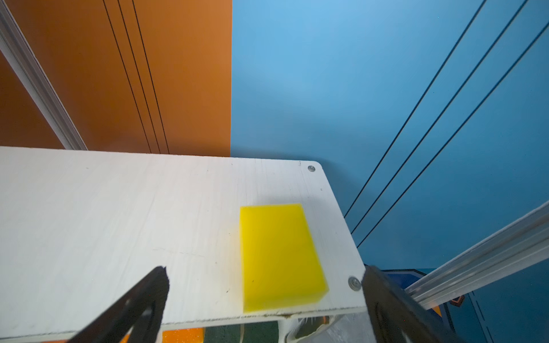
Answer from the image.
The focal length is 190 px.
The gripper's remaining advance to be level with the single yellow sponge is 0.058 meters.
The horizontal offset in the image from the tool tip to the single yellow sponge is 0.008 meters right.
